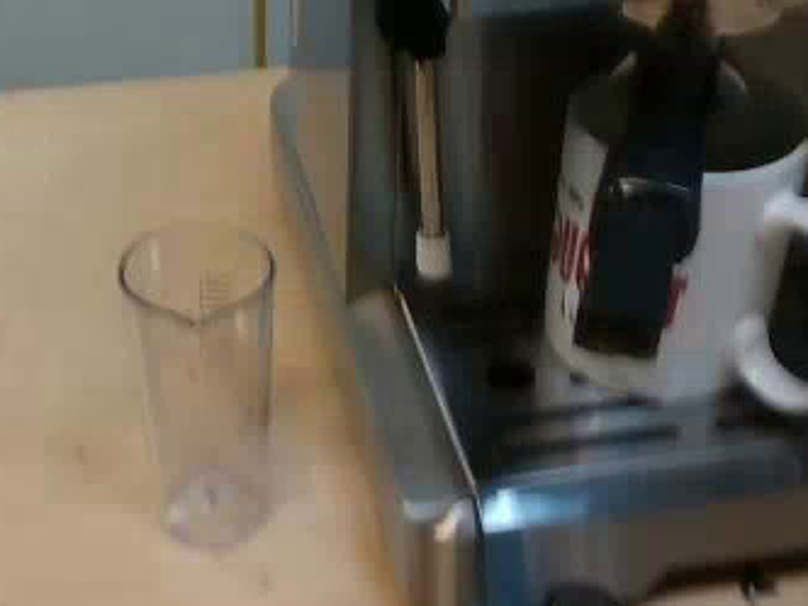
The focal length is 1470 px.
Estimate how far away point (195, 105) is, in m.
0.777
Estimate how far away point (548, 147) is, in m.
0.534
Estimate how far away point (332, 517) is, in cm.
54.7
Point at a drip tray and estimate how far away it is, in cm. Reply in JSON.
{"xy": [626, 495], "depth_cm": 48.4}
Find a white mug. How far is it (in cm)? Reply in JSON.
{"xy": [714, 344], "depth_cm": 49.9}
